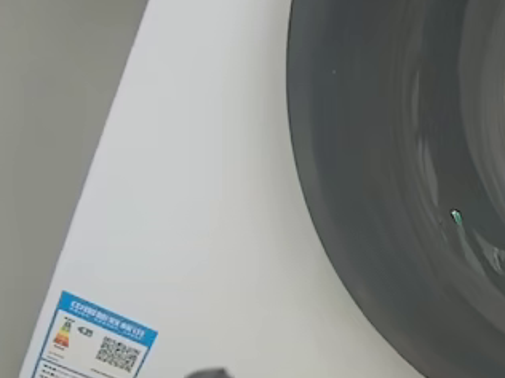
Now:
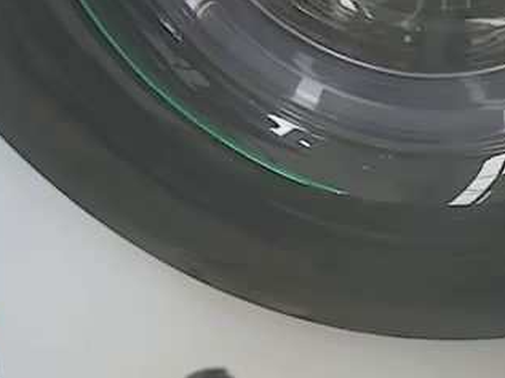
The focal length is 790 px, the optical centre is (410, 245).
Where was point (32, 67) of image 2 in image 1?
[370, 170]
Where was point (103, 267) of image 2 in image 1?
[300, 317]
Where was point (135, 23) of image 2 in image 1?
[455, 154]
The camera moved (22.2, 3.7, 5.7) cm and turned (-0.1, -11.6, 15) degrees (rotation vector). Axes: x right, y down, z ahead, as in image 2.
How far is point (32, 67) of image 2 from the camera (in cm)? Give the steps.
Same point in image 1: (370, 170)
Lens distortion: small
With the camera's turn undone = (370, 170) rotated by (0.1, 11.6, -15) degrees = (511, 160)
Disparity in x = 511 - 32 = 479 px
Pixels from centre = 511 - 410 = 101 px
Depth = (focal length * move right - pixels from centre * move ahead) / disparity = (790 * 22.2 - 101 * 5.7) / 479 = (17538 - 575.7) / 479 = 16962.3 / 479 = 35.4 cm
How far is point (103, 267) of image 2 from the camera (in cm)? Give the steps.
Same point in image 1: (300, 317)
Lens distortion: small
With the camera's turn undone = (300, 317) rotated by (0.1, 11.6, -15) degrees = (481, 320)
Disparity in x = 481 - 103 = 378 px
Pixels from centre = 481 - 410 = 71 px
Depth = (focal length * move right - pixels from centre * move ahead) / disparity = (790 * 22.2 - 71 * 5.7) / 378 = (17538 - 404.7) / 378 = 17133.3 / 378 = 45.3 cm
